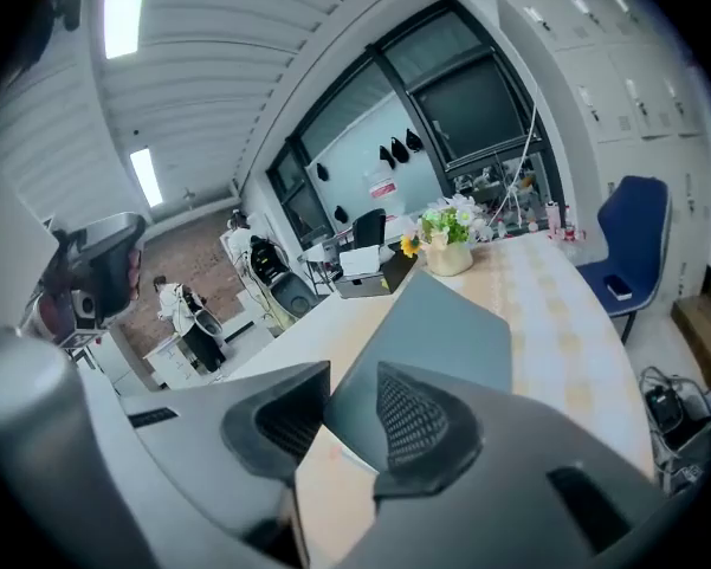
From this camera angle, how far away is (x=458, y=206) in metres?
0.354

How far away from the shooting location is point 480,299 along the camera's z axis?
296 mm

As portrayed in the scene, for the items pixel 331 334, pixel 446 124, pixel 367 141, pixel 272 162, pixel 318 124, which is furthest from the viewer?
pixel 272 162

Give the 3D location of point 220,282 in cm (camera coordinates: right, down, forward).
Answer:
(-286.7, -2.8, 328.3)

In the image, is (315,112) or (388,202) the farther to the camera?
(315,112)

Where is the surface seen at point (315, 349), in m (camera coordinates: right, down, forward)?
(-0.092, 0.151, 0.398)

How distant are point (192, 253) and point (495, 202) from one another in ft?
16.165

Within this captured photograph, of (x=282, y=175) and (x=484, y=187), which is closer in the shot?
(x=484, y=187)

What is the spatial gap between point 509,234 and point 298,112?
2814 mm

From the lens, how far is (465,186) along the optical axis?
1.389 metres

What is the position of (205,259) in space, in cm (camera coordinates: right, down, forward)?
(-314.6, -49.4, 307.5)

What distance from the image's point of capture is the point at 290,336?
0.515 m

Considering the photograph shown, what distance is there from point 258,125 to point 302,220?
1.728m

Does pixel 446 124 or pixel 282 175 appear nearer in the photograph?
pixel 446 124

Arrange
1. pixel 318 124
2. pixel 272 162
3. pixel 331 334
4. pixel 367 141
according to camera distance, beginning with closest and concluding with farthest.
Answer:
pixel 331 334, pixel 367 141, pixel 318 124, pixel 272 162

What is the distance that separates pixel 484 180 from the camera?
126.3cm

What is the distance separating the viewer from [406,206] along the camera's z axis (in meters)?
1.850

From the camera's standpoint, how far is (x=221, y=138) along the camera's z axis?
174.3 cm

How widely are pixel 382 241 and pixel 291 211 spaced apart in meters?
2.645

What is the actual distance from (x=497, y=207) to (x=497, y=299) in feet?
5.604

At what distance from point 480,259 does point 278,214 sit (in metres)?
3.506

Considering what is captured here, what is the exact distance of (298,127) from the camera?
6.720 feet

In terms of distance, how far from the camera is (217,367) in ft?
7.381
